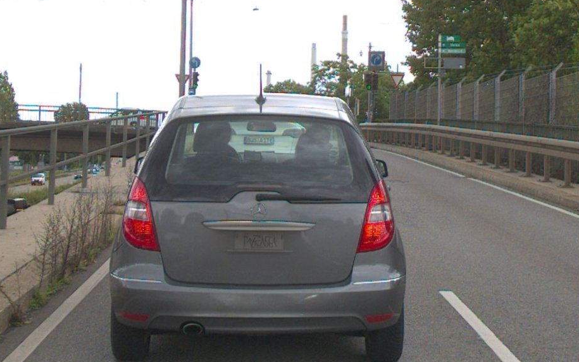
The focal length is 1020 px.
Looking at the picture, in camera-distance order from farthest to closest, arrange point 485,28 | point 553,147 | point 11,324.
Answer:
point 485,28 → point 553,147 → point 11,324

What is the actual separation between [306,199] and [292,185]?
0.45 m

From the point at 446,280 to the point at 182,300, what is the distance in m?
4.00

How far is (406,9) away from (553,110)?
21757 millimetres

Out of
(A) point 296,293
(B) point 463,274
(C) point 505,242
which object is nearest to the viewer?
(A) point 296,293

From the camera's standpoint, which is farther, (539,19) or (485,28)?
(485,28)

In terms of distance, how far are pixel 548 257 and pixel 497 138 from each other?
13.0m

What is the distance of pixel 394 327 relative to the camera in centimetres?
584

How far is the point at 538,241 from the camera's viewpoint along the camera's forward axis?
11.9 meters

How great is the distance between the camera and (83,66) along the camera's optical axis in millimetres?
55591

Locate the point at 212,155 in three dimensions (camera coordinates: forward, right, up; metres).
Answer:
(7.22, -0.54, 0.17)

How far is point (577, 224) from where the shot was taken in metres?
13.7

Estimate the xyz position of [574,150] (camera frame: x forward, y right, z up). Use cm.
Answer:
(1780, 499, 50)

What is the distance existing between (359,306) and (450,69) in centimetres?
3657

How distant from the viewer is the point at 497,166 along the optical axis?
77.5 feet

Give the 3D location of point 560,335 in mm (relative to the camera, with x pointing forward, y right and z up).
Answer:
(7129, 1874, -1014)

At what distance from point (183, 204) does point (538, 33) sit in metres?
27.2

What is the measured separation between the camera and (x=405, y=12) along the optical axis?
43.3m

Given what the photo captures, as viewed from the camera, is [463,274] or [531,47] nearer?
[463,274]

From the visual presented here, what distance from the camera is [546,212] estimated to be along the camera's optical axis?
15108mm

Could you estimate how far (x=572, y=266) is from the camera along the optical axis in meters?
10.1

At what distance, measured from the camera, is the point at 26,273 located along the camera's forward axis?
833 cm

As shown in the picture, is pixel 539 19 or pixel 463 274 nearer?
pixel 463 274
